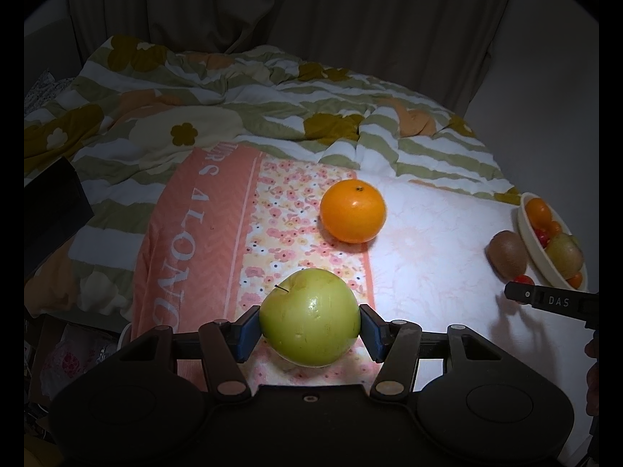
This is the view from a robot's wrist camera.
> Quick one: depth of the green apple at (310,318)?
121 millimeters.
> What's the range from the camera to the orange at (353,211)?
213 millimeters.
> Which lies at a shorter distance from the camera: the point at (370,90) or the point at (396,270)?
The point at (396,270).
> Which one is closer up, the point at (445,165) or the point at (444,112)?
The point at (445,165).
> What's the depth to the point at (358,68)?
1132 millimeters.
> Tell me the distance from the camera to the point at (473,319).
225 millimeters.
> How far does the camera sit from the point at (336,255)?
234 millimeters.
